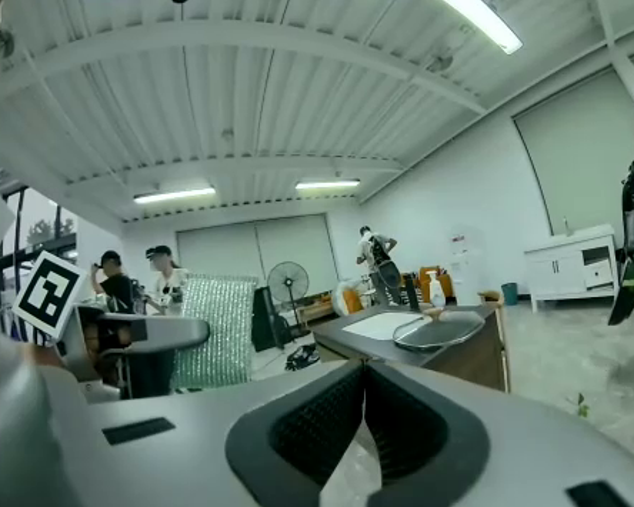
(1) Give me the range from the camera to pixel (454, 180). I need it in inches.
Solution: 115.6 in
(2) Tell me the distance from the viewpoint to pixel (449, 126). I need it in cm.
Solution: 261.2 cm
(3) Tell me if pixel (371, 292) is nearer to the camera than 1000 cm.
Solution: yes
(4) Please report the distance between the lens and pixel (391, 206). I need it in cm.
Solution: 448.1 cm
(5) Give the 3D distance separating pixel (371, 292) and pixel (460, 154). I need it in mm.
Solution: 3132 mm
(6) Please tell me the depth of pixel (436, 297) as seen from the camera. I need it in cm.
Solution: 81.9 cm
